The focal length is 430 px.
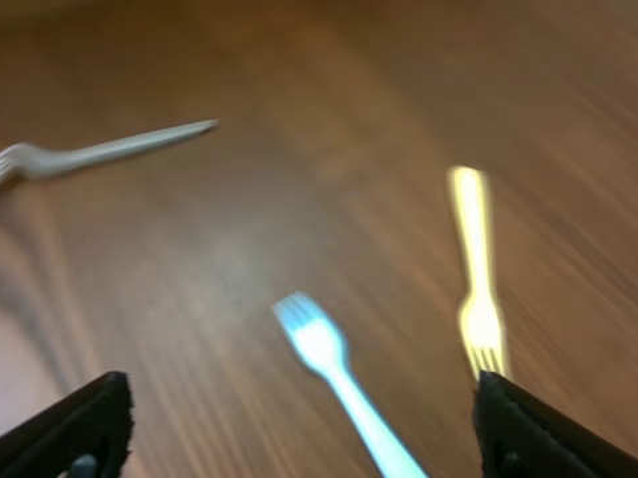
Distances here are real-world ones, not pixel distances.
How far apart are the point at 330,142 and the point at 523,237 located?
0.160 m

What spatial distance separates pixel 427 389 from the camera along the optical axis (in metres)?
0.264

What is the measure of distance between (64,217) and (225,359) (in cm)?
14.3

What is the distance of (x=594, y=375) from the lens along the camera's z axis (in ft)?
0.932

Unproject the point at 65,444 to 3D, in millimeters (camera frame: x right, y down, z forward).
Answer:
(-41, 34, 69)

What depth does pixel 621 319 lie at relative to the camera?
30.5 centimetres

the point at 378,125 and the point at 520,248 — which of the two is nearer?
the point at 520,248

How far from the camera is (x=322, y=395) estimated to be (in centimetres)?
25.4

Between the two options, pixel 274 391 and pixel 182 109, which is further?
pixel 182 109

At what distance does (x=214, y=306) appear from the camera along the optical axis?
268 millimetres

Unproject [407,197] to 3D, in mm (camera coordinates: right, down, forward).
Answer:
(65, -31, 323)

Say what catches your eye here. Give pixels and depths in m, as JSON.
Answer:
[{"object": "loose white fork", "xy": [331, 361], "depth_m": 0.262}, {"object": "grey fork", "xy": [84, 156], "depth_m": 0.296}]

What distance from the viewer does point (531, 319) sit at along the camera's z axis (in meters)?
0.294

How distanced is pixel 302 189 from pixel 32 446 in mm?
262

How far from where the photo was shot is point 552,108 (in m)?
0.384

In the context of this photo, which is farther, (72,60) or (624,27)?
(624,27)

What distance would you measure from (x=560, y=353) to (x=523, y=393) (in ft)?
0.800

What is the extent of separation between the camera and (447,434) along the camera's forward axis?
25.5cm
